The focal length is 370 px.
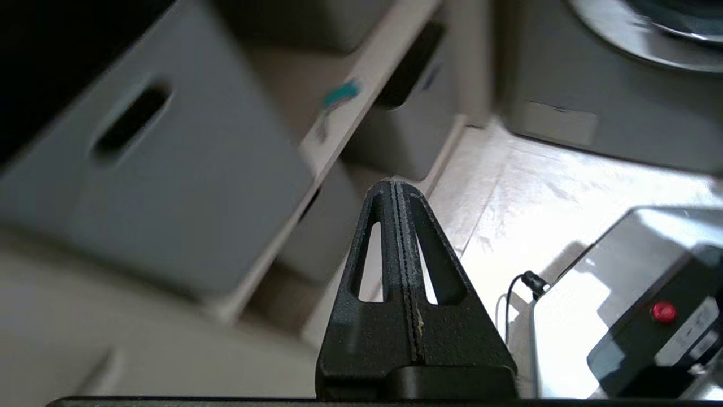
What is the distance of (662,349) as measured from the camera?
47.3 centimetres

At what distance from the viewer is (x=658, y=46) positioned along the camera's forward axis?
608 millimetres

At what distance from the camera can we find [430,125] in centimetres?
87.9

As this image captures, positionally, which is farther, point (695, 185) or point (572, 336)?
point (695, 185)

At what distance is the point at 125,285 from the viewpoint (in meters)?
0.355

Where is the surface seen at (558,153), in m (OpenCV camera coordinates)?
(0.513, -0.143, 0.955)

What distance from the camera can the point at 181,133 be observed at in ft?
1.113

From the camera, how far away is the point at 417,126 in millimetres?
816

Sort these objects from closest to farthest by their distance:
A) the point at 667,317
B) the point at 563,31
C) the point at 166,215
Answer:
the point at 166,215, the point at 667,317, the point at 563,31

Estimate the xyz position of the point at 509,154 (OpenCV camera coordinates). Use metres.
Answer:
(0.403, -0.147, 1.001)

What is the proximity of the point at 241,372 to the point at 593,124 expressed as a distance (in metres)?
0.874

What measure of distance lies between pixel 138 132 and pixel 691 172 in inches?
40.91

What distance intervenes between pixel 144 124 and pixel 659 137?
3.058 ft

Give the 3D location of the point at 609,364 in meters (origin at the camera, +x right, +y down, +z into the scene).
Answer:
(0.332, 0.210, 0.487)

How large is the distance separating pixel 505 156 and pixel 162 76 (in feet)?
2.938

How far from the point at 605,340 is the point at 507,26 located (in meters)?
0.607

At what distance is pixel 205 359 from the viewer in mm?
452

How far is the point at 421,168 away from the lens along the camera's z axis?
940 millimetres

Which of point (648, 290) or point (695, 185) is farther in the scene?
point (695, 185)

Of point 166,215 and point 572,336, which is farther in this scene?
point 572,336

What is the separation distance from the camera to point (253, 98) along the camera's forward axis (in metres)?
0.397

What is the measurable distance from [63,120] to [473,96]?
2.966 feet

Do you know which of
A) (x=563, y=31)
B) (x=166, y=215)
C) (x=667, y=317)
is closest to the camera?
(x=166, y=215)
